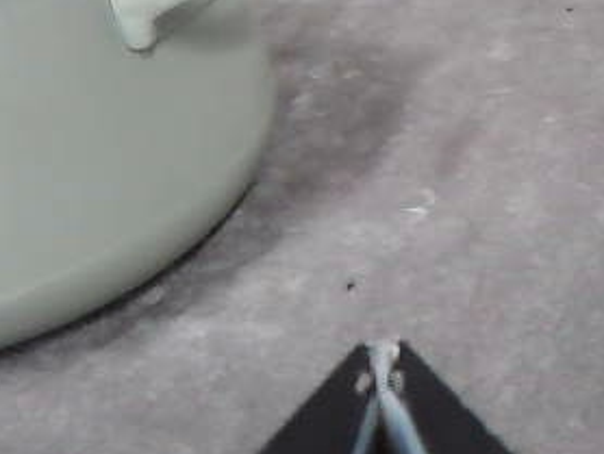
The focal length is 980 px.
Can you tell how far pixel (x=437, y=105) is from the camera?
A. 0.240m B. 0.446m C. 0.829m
B.
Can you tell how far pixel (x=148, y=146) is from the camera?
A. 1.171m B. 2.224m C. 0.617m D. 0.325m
D.
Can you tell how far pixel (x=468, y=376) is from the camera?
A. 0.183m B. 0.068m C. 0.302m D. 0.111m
C.
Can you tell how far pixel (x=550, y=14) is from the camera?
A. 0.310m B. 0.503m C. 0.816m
B.
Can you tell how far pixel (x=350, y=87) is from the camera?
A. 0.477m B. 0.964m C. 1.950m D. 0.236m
A.
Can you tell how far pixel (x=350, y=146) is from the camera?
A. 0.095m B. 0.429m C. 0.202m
B.
